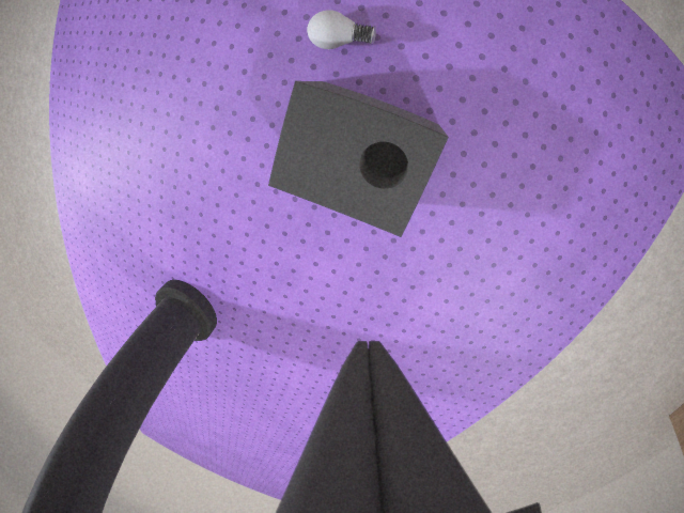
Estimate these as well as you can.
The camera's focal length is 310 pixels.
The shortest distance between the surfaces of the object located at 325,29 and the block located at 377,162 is 24 mm.
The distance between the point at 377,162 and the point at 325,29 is 96 mm.
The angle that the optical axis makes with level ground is 56°.
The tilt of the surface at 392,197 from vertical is 90°.
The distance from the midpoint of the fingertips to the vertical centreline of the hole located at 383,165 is 48 mm.
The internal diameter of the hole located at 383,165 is 28 mm.
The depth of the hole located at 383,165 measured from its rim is 23 mm.
